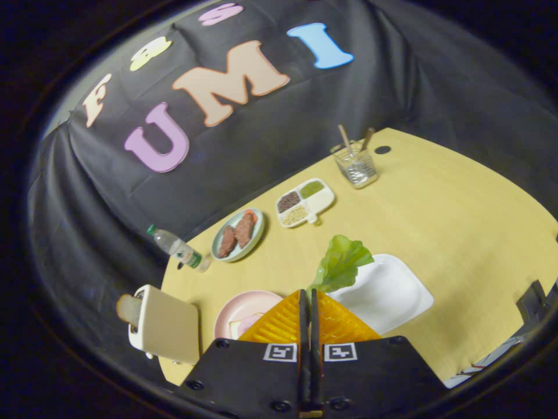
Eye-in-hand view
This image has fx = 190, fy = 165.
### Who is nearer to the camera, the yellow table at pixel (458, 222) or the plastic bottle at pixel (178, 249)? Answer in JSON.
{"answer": "yellow table"}

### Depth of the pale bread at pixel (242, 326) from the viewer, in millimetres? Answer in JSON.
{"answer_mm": 301}

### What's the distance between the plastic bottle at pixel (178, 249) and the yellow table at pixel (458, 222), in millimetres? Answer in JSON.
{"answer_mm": 681}

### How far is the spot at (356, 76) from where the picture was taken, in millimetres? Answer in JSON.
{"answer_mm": 506}

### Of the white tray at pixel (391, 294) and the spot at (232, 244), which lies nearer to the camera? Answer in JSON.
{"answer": "white tray at pixel (391, 294)"}

